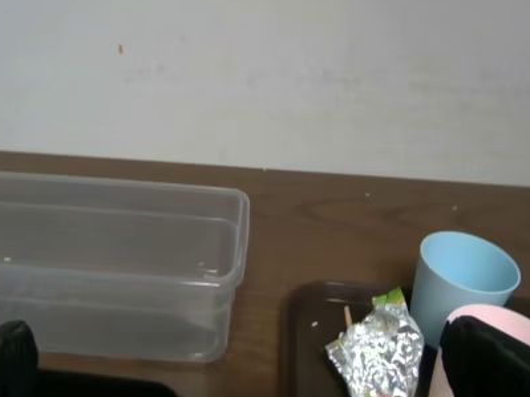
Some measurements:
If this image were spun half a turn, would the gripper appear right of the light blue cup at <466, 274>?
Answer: yes
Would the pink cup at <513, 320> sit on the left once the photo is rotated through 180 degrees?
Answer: yes
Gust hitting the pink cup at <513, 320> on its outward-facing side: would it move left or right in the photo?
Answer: left
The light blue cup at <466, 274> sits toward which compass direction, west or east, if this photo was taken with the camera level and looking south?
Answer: west
